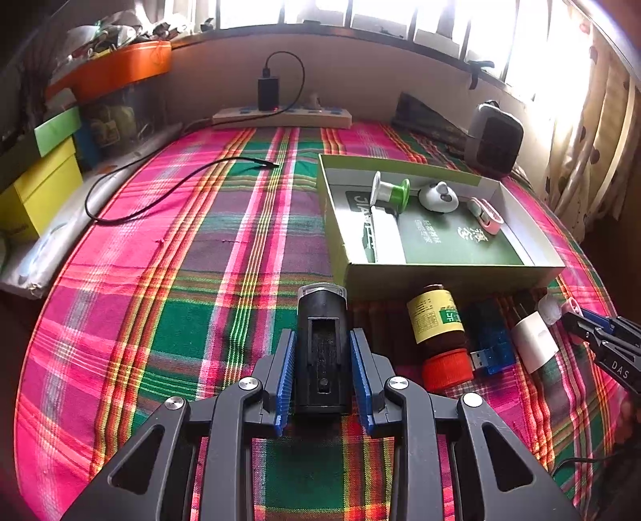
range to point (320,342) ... 4.2 in
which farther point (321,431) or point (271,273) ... point (271,273)
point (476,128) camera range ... 12.4 in
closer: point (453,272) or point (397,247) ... point (453,272)
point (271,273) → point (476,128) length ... 16.9 in
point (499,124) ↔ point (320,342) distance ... 18.3 in
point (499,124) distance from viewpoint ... 11.4 in
